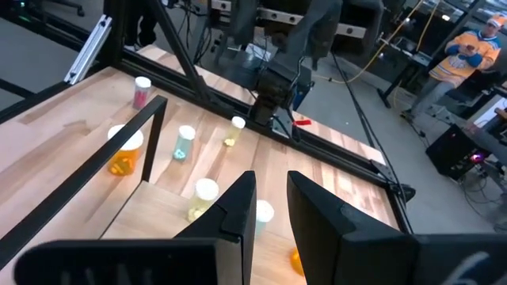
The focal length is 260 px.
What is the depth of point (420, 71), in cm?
376.5
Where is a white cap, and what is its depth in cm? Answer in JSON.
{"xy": [207, 186], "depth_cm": 29.4}
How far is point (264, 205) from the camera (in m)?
0.305
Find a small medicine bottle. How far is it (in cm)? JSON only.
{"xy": [238, 122], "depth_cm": 50.3}
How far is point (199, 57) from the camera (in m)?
1.614
